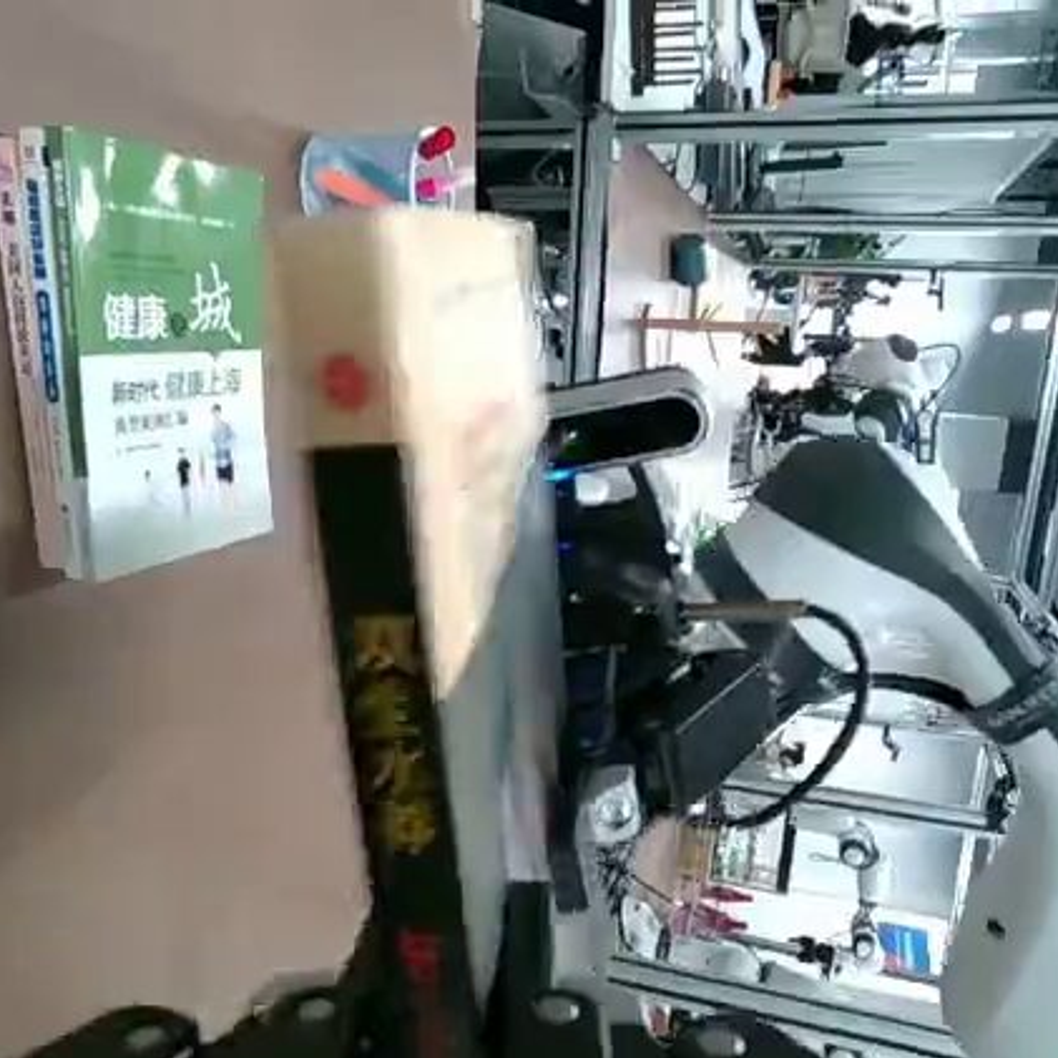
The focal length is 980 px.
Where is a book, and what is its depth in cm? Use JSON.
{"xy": [3, 164], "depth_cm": 49.5}
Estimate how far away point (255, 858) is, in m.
0.832
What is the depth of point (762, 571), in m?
0.448
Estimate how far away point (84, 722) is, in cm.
61.4
